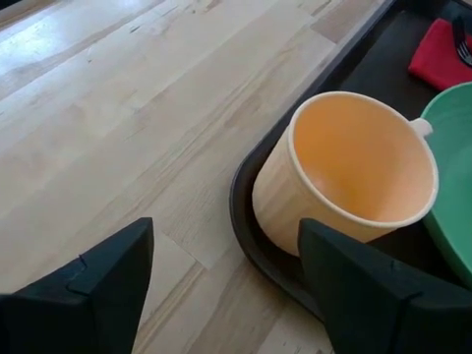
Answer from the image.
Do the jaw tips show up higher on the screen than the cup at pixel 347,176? No.
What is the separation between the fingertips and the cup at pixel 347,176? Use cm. 16.4 cm away.
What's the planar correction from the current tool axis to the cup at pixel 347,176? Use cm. Move 9.9 cm to the right and 2.4 cm down.
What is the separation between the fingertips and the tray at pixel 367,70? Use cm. 31.7 cm away.
